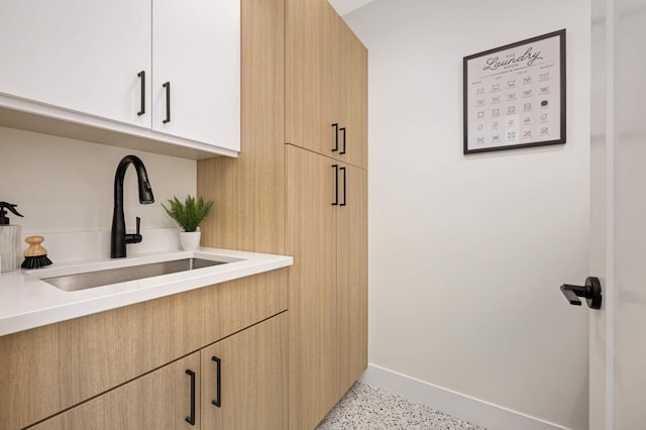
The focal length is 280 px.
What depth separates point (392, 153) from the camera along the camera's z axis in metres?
1.87

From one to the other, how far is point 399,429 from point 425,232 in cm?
110

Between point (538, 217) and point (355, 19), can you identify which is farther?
point (355, 19)

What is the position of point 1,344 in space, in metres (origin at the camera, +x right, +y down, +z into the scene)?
(-0.61, 0.25, 0.54)

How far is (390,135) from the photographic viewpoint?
1.88 m

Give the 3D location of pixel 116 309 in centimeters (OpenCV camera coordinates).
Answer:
(-50, 23, 69)

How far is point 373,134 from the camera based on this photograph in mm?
1947

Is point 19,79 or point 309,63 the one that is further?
point 309,63

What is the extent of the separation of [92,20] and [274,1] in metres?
0.73

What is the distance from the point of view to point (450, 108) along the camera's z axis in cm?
167

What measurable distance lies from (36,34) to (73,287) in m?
0.81

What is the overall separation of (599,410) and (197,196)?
173cm

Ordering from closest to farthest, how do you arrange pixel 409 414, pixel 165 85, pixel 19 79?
pixel 19 79 → pixel 165 85 → pixel 409 414

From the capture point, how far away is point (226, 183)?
1.44 metres

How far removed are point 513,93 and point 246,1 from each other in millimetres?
1431

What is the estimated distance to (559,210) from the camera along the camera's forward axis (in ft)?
4.57

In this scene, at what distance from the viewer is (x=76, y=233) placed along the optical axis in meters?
1.13

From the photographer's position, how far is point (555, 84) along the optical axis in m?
1.38

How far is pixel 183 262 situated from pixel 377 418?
138cm

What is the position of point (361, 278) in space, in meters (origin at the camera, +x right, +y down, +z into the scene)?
(0.26, 0.42, 1.89)

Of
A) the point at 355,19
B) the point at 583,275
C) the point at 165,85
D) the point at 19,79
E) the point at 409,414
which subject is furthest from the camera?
the point at 355,19

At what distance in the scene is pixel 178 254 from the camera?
1.35m

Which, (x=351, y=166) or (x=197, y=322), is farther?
(x=351, y=166)
